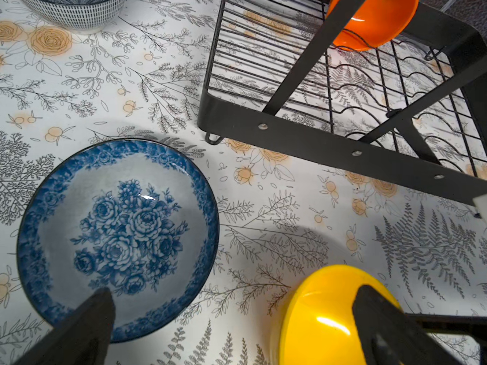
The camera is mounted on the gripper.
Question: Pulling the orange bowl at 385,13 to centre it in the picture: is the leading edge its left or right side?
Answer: Left

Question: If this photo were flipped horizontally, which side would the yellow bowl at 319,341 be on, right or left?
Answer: Left

